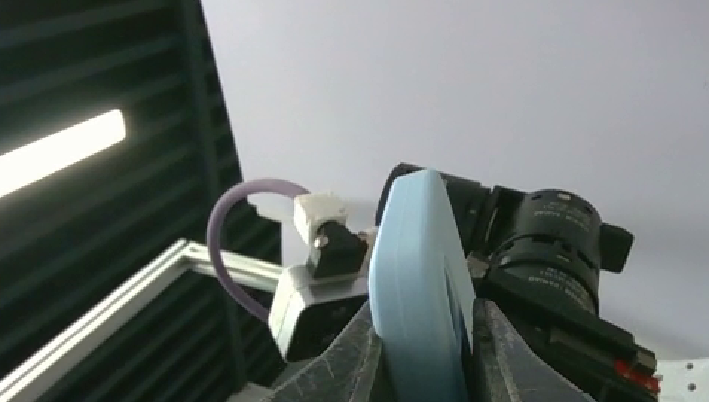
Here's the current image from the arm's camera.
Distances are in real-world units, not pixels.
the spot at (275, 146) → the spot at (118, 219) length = 180.1 cm
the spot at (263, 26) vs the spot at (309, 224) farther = the spot at (263, 26)
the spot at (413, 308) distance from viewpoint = 11.5 cm
